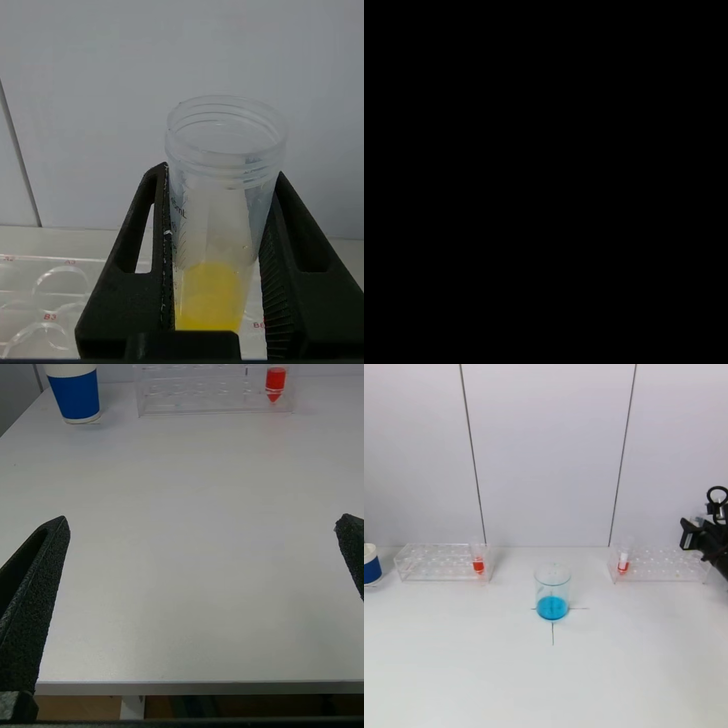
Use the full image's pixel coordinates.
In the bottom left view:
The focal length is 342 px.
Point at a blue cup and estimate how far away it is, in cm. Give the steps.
Location: (74, 385)
Opposite edges: (50, 387), (97, 383)
Apparent size = √((97 - 50)² + (387 - 383)²) = 47 px
Actual size ≈ 6.7 cm
Distance = focal length × actual size / apparent size = 342 × 6.7 / 47 = 48.8 cm
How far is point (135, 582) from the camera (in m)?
0.278
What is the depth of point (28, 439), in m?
0.493
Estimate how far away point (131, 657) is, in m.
0.229
